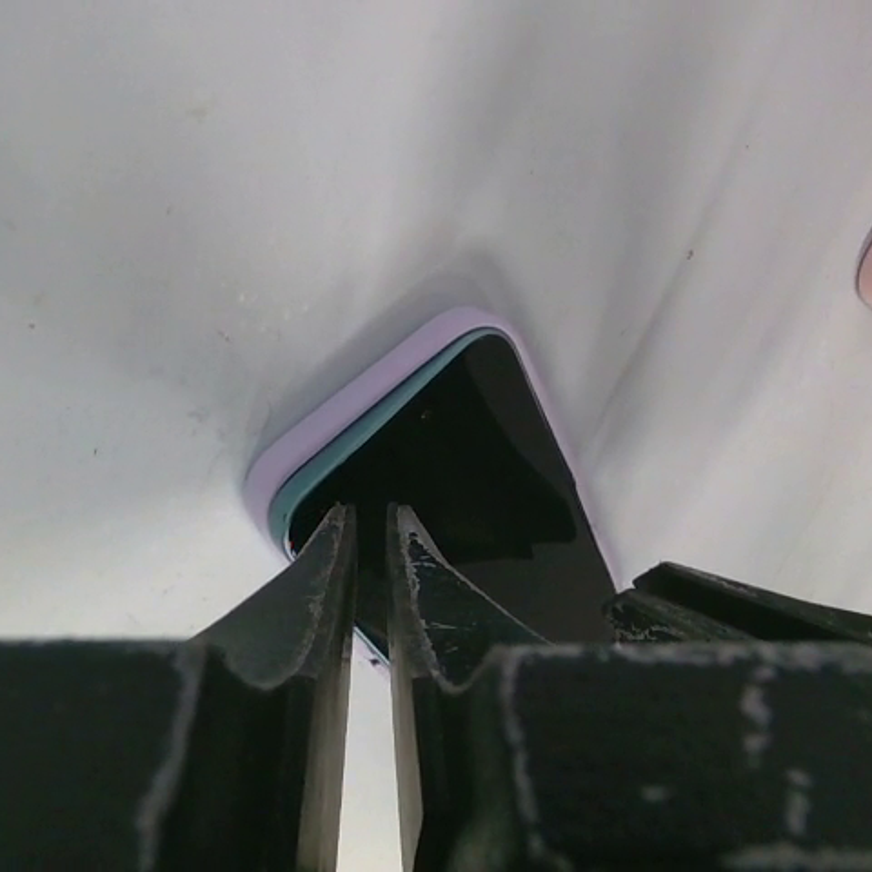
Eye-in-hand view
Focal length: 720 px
**I need to center on the phone at x=489, y=473. Shift left or right?**
Right

**If the end effector travels 0.43 in straight along where it's pointed, does it stop short of the lilac case at x=336, y=409?**
Yes

**how far ahead of the gripper tips is the phone at x=489, y=473 along its axis**
1.0 in

